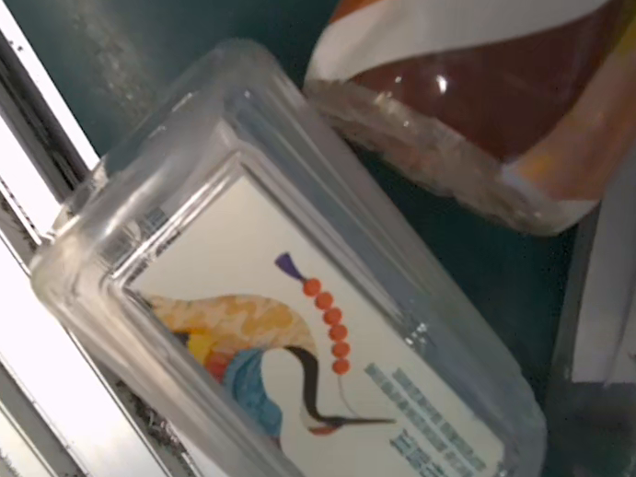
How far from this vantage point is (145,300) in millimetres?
104

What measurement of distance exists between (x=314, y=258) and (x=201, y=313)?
0.070ft

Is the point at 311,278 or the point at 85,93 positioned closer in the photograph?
the point at 311,278

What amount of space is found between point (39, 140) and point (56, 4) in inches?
1.25

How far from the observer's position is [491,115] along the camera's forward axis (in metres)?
0.105

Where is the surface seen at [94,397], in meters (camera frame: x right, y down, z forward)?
(-0.065, 0.043, 0.171)

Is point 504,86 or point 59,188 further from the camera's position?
point 59,188

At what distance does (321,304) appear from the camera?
10.9 centimetres

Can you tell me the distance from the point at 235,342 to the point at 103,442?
91 mm

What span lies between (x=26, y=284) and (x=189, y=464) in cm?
7.1

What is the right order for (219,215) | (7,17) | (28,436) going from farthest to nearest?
(28,436) > (7,17) > (219,215)

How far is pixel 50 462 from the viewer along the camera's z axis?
17.5 cm

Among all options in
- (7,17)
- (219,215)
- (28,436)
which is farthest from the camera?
(28,436)

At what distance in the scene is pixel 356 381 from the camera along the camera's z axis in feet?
0.376

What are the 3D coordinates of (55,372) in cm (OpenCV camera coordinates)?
(-7.5, 3.6, 16.7)

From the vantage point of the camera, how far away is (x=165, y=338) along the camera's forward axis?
107 millimetres

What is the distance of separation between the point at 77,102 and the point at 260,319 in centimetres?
8.1

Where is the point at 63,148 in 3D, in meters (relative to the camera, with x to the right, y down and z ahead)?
(-0.066, -0.022, 0.153)

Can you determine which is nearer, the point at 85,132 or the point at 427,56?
the point at 427,56

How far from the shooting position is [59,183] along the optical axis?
155 millimetres

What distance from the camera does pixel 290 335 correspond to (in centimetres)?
11.0

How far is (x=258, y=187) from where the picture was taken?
0.333 feet
